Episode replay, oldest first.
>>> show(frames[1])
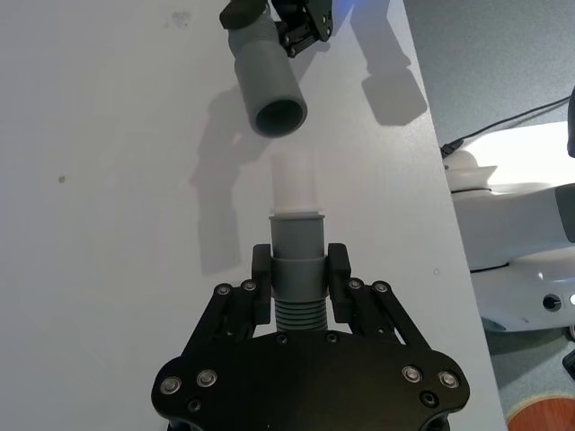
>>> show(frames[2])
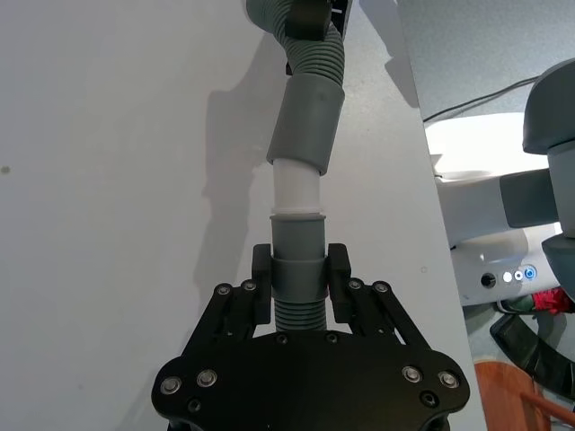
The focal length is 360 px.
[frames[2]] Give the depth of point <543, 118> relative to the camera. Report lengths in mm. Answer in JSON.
{"result_mm": 412}
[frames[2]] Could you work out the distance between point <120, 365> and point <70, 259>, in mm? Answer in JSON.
{"result_mm": 78}
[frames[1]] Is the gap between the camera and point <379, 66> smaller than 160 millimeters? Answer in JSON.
{"result": false}
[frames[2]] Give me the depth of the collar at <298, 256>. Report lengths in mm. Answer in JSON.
{"result_mm": 164}
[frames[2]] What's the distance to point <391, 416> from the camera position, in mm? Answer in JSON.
{"result_mm": 95}
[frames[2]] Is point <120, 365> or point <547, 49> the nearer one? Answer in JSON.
{"result": "point <120, 365>"}
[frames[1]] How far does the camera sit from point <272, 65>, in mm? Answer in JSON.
{"result_mm": 169}
